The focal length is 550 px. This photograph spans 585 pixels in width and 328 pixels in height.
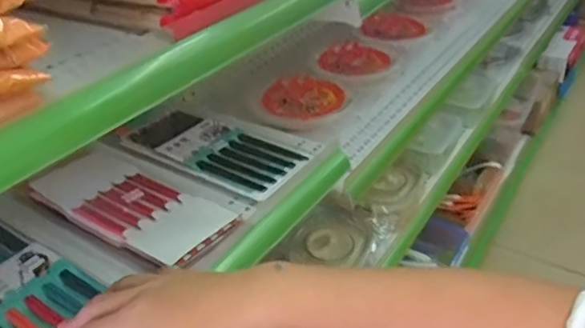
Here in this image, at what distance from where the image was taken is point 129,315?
418mm

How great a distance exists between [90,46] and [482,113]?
144.6 cm

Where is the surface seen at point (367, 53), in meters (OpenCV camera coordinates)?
(0.167, -0.247, 1.218)

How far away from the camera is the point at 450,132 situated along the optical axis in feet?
4.855

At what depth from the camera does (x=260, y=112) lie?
3.171ft

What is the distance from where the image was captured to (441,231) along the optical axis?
1.734 metres

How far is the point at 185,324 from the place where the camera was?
39.9 cm

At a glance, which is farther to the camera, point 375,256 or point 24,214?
point 375,256

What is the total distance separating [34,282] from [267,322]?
0.272 metres

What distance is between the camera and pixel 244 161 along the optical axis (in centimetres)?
71.7

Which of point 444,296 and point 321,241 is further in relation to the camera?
point 321,241

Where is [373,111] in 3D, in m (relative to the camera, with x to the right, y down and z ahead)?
(0.149, -0.097, 1.015)

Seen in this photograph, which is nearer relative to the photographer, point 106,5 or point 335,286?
point 335,286

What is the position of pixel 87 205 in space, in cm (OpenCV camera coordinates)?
(-23.7, 4.8, 63.3)

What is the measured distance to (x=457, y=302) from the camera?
15.40 inches

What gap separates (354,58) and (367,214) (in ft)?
1.134

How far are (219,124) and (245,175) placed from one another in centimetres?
13.5

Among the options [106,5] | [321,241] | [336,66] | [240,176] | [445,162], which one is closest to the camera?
[106,5]

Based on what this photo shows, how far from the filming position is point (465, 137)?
5.162 ft

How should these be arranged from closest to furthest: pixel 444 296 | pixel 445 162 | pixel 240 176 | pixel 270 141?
pixel 444 296
pixel 240 176
pixel 270 141
pixel 445 162

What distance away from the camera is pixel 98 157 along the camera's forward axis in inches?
28.39

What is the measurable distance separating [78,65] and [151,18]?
0.076 metres

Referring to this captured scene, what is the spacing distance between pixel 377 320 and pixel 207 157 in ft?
1.296
